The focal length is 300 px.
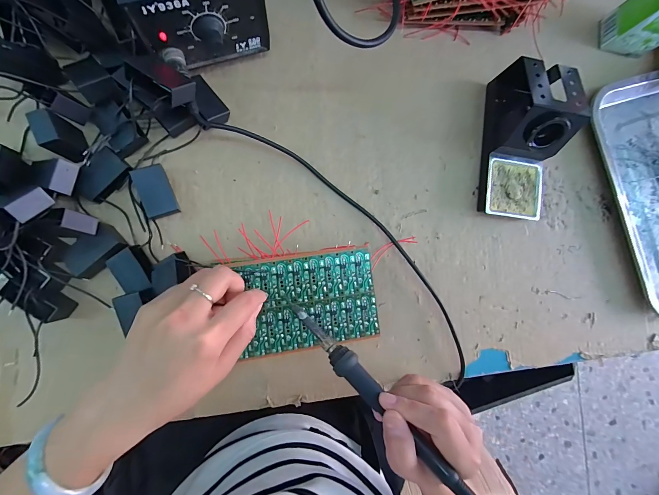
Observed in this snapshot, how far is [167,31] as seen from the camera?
0.865ft

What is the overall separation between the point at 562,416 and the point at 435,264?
53.36 inches

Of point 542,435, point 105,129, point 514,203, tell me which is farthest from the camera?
point 542,435

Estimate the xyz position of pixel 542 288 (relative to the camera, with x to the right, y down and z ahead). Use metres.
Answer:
(0.263, 0.050, 0.371)

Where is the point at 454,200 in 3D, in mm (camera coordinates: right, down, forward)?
(150, -56, 360)

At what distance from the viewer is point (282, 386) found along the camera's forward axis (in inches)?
12.62

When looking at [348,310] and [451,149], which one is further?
[451,149]

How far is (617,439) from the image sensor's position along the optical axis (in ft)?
4.08

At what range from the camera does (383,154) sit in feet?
1.14

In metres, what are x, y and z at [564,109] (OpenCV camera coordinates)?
(0.233, -0.137, 0.298)

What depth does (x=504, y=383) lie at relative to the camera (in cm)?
108.5

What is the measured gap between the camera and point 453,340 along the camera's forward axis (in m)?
0.34

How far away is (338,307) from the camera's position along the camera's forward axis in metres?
0.30

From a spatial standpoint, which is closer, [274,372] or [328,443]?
[274,372]

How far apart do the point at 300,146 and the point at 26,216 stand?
24.6cm

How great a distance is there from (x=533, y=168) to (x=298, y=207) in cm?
28.3

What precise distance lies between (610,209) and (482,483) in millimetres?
828

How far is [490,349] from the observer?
0.36m

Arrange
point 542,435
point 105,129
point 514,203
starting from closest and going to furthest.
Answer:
point 105,129
point 514,203
point 542,435

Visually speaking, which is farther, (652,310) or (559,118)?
(652,310)

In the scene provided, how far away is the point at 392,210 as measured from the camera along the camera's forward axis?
1.143 ft

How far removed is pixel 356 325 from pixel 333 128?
218 millimetres

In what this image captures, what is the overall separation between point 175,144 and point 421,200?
277 millimetres
